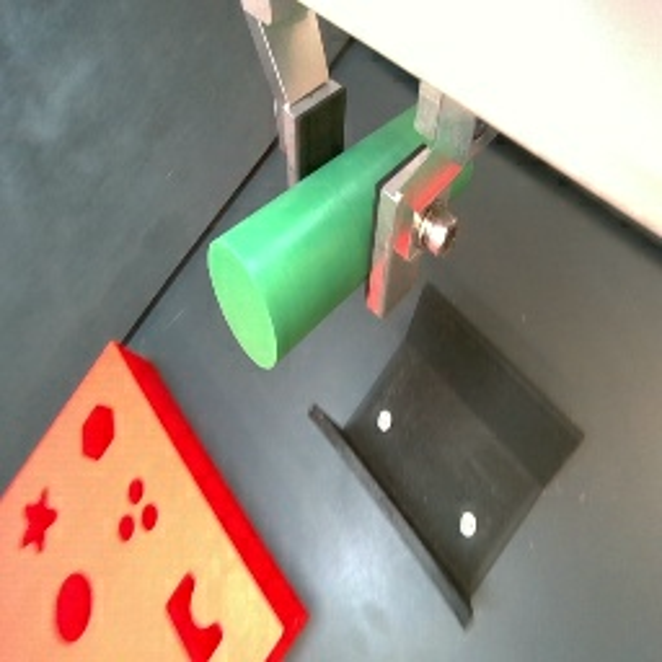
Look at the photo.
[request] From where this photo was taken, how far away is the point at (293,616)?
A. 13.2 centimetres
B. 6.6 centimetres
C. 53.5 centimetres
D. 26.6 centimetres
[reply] D
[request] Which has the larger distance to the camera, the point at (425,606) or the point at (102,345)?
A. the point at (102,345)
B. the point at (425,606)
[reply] A
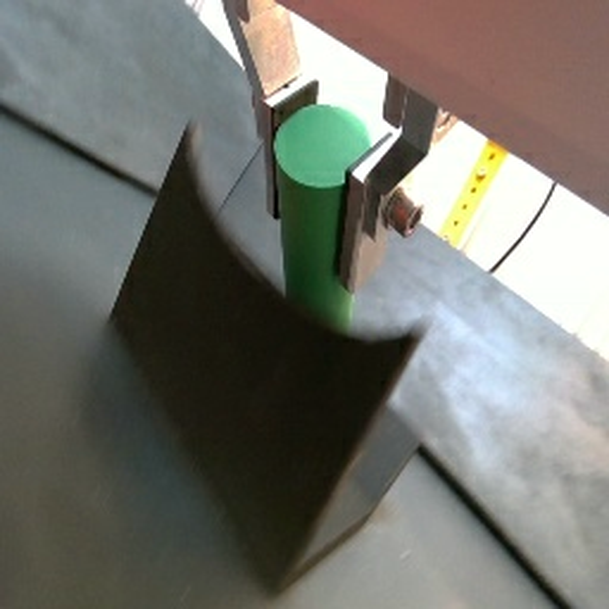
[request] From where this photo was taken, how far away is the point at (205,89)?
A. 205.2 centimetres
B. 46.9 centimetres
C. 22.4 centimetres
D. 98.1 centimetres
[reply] B
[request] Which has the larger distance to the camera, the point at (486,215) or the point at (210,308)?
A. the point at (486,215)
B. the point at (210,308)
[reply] A
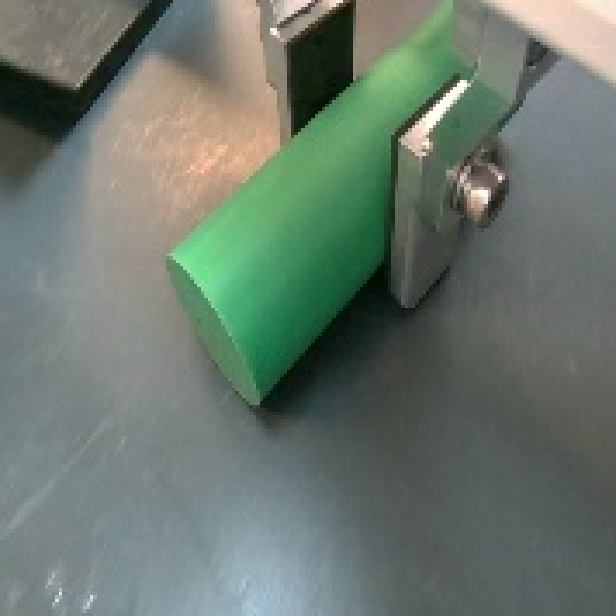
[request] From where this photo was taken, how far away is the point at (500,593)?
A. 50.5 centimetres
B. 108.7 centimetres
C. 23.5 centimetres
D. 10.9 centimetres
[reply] D
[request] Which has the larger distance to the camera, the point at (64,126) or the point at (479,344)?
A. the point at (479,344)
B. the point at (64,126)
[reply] B
